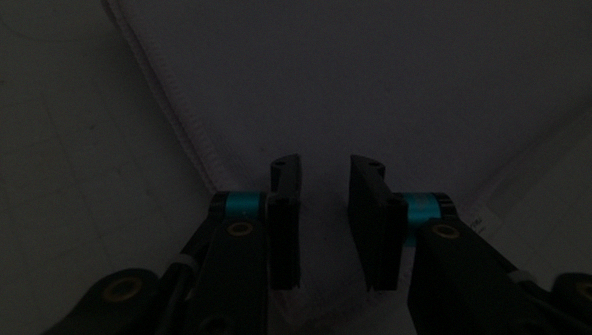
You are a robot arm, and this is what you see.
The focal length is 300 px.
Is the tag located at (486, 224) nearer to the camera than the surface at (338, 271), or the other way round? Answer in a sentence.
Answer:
It's the surface at (338, 271).
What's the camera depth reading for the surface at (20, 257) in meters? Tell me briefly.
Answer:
Estimated at 0.092 m.
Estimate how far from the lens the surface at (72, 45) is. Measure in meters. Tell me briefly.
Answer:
Roughly 0.146 m.
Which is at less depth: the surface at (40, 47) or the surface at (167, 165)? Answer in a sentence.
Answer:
It's the surface at (167, 165).
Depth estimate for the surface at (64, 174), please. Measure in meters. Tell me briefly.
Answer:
Depth: 0.109 m.
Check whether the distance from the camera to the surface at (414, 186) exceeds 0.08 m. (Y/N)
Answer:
Y
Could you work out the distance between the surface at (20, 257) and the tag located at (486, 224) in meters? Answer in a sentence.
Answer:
I get 0.169 m.
